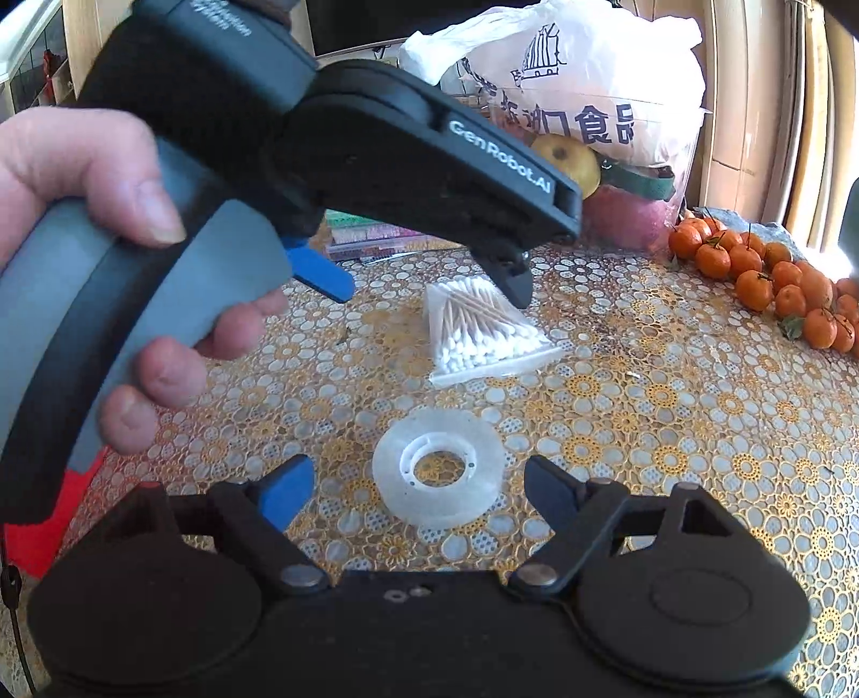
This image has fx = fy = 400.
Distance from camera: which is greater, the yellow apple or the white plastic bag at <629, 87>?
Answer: yellow apple
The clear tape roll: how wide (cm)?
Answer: 5.9
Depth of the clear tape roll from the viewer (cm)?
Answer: 18.8
